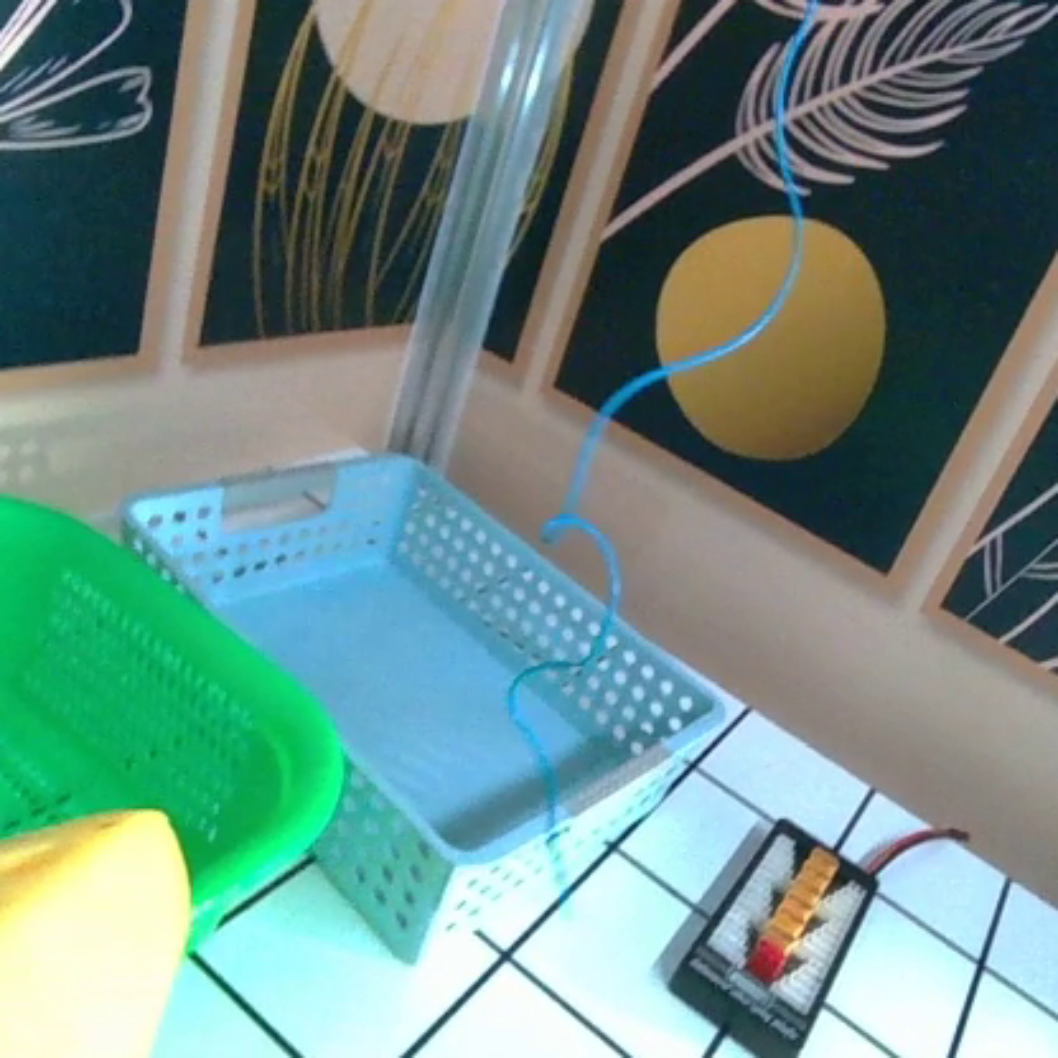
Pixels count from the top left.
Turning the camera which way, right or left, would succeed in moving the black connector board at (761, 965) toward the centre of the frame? right
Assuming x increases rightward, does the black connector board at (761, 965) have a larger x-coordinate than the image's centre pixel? yes
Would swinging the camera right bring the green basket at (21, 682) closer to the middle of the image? no
